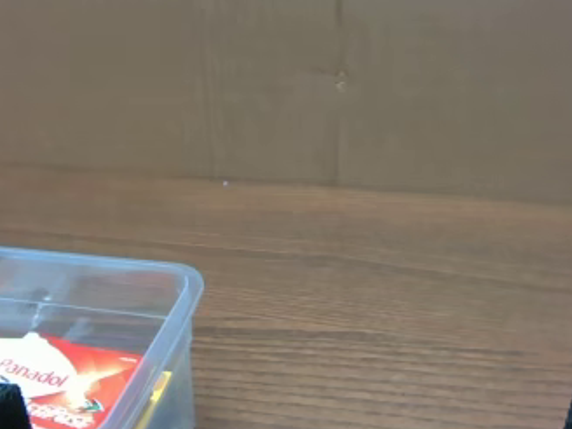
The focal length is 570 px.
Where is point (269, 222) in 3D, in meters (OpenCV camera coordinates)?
(-0.016, 0.008, 0.571)

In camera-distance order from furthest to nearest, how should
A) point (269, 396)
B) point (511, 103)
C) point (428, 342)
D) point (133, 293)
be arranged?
point (511, 103) → point (428, 342) → point (269, 396) → point (133, 293)

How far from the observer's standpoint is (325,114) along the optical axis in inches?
24.08

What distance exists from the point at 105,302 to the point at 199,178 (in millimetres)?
373

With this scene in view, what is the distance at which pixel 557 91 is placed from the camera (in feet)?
1.79

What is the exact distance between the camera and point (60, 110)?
0.69 m

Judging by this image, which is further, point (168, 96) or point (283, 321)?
point (168, 96)

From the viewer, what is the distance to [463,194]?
2.017 feet

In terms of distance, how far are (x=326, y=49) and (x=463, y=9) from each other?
0.14 metres

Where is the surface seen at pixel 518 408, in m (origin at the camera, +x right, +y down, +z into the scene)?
(0.140, 0.117, 0.340)

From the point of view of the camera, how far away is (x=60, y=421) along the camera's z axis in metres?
0.25

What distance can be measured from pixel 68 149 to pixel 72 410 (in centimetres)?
51.3

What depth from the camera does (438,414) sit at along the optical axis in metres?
0.34

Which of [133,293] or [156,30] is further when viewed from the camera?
[156,30]

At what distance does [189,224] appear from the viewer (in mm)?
571

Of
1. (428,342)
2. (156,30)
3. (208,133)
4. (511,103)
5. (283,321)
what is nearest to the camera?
(428,342)

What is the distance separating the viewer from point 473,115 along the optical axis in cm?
57.6

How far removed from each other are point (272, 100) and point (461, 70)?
19.8 cm

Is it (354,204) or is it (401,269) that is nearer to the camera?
(401,269)

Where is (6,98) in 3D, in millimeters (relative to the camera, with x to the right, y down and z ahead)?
(-346, -143, 696)

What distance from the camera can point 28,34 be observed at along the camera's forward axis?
650 millimetres

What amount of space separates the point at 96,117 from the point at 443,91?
1.319 ft

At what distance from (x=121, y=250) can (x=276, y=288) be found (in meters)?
0.16
